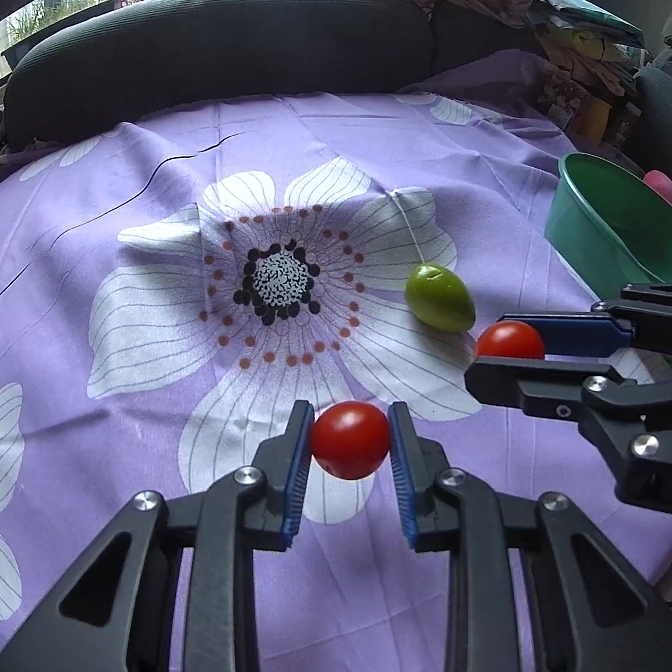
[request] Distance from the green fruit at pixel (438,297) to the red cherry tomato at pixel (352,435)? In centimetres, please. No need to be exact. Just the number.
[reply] 10
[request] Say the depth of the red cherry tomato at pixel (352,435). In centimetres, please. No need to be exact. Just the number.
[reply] 10
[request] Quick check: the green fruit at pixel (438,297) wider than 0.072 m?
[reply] no
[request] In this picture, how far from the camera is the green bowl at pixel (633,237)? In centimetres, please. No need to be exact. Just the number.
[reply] 26
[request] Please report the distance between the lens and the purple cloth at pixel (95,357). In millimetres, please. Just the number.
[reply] 132
